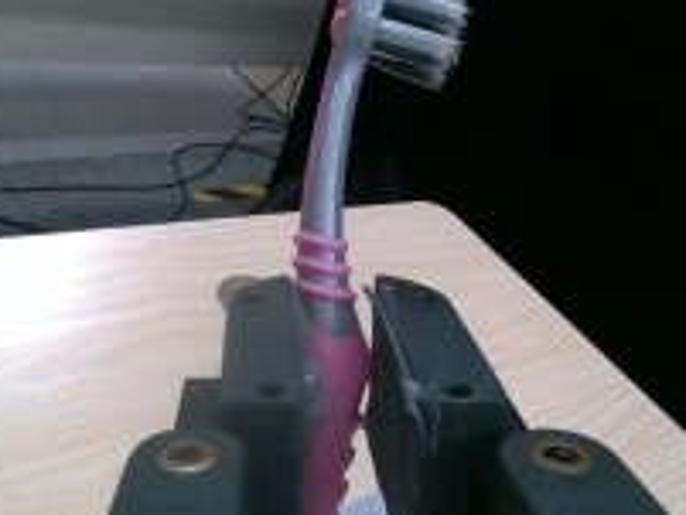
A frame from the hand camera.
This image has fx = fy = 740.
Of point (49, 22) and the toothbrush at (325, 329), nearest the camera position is the toothbrush at (325, 329).
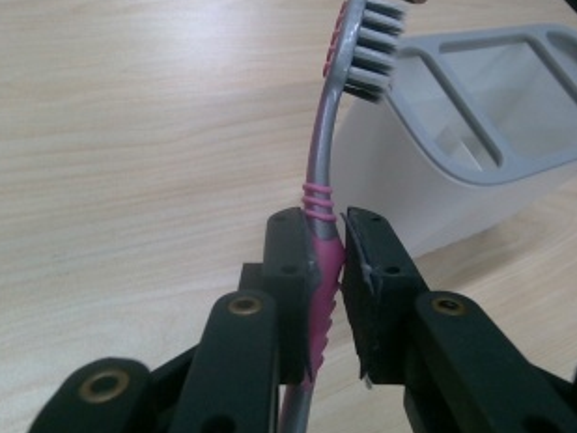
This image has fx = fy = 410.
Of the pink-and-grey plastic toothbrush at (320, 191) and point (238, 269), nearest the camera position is the pink-and-grey plastic toothbrush at (320, 191).
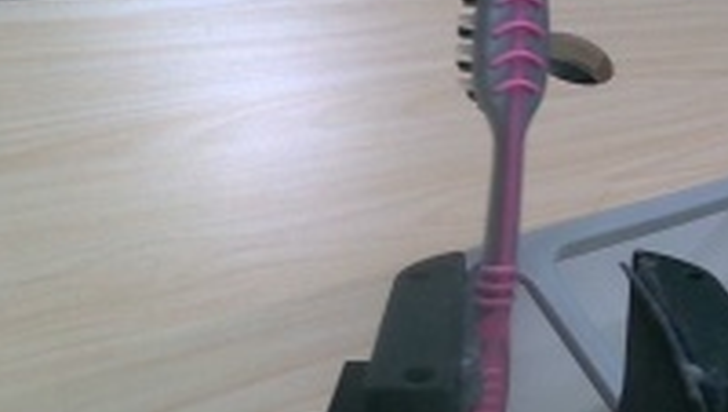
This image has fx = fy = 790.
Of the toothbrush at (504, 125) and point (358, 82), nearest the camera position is the toothbrush at (504, 125).
